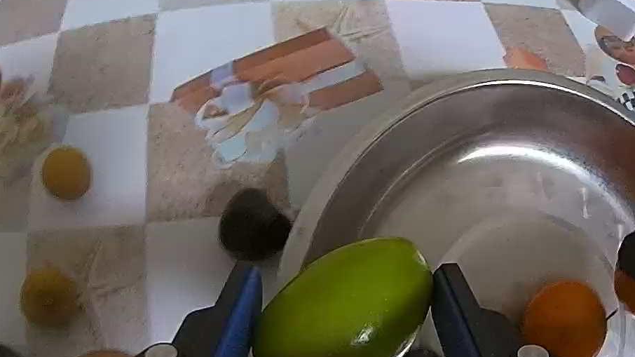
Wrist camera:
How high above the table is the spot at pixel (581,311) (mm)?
36 mm
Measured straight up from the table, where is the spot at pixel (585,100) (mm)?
30 mm
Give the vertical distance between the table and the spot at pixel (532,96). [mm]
27 mm
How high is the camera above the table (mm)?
180 mm
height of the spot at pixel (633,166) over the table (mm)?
17 mm
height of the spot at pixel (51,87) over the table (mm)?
0 mm
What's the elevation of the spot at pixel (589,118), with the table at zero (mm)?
24 mm
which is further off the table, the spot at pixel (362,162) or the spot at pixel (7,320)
The spot at pixel (362,162)
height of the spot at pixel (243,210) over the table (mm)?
20 mm
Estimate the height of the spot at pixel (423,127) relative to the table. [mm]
24 mm
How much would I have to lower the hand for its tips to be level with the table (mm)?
48 mm
